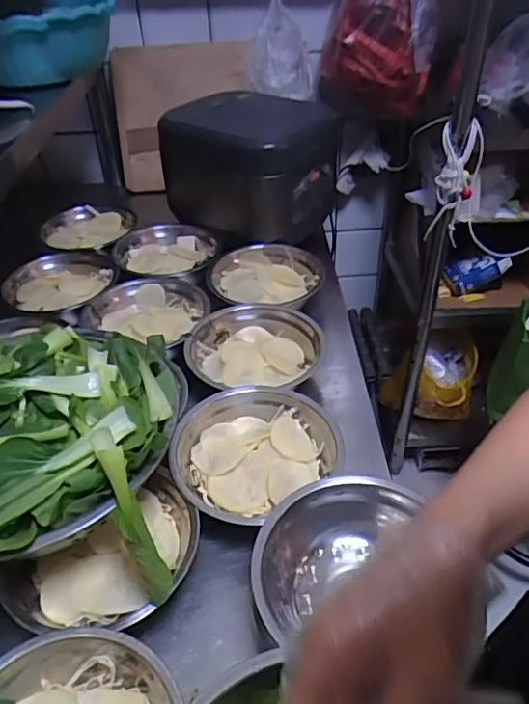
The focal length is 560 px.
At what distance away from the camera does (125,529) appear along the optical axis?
0.478m

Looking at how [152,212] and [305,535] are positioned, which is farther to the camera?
[152,212]

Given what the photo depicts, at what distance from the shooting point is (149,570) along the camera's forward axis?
1.572 ft

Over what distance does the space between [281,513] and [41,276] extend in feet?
2.120

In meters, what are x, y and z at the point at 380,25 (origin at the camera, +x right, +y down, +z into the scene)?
(0.218, -0.613, 1.042)

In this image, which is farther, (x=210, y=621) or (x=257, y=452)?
(x=257, y=452)

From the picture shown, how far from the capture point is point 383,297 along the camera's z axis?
1.555 meters

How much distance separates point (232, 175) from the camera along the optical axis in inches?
40.45

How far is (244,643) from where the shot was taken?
52.6 centimetres

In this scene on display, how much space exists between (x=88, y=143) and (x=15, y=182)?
0.247m

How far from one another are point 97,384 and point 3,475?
0.125 m

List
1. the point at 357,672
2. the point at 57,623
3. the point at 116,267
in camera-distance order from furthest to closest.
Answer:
the point at 116,267, the point at 57,623, the point at 357,672

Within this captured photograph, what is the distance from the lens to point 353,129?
4.070 ft

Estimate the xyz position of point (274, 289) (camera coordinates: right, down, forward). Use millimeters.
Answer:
(17, -104, 929)

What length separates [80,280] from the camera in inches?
37.57

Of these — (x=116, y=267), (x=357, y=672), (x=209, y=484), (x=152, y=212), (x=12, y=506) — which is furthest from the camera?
(x=152, y=212)

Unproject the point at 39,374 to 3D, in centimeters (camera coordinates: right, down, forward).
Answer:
(-22.5, 2.3, 55.3)

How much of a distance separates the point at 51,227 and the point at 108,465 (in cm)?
74.1

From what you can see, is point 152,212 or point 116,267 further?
point 152,212

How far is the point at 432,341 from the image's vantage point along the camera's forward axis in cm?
139.3

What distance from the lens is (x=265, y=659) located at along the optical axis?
346 mm

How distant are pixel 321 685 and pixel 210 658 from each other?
326 millimetres

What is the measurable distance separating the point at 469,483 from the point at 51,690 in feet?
1.317
